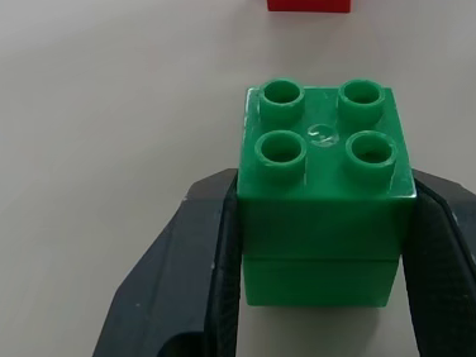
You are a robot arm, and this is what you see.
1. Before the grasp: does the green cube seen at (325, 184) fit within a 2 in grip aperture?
Yes
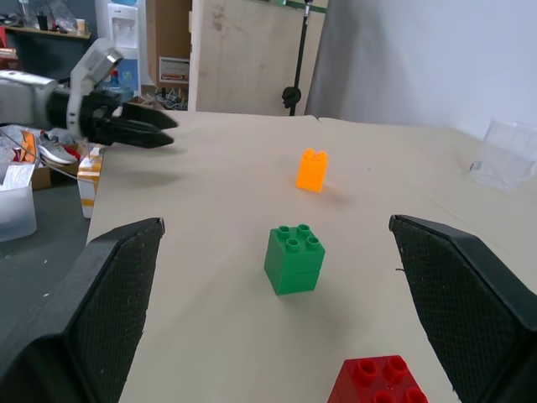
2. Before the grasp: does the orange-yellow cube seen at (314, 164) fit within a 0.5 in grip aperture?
No
